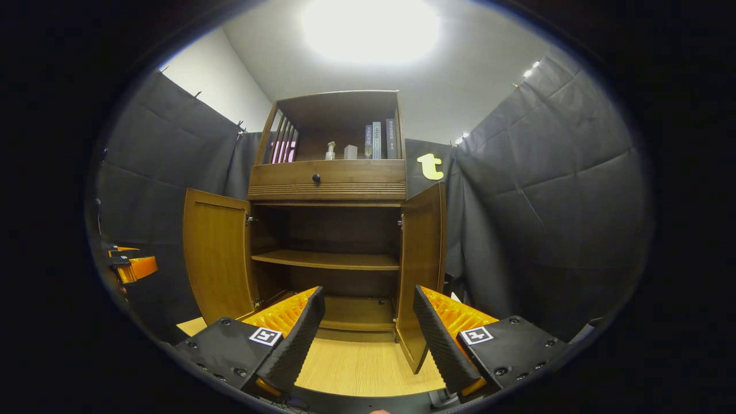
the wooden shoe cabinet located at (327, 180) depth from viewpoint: 22.6 inches
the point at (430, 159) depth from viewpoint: 56.5 inches
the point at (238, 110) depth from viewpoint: 49.5 inches
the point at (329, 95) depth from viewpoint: 27.3 inches
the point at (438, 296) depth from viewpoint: 4.7 inches
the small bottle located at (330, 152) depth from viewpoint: 33.2 inches
